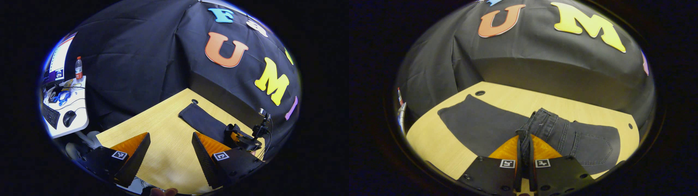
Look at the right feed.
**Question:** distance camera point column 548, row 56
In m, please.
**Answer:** 0.32 m.

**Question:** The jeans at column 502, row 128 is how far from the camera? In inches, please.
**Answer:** It's 9 in away.

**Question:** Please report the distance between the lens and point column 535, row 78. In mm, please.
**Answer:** That's 408 mm.

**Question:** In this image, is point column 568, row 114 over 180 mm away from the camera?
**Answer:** yes

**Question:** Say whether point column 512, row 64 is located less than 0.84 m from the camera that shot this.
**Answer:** yes

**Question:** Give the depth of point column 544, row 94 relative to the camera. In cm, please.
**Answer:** It's about 45 cm away.

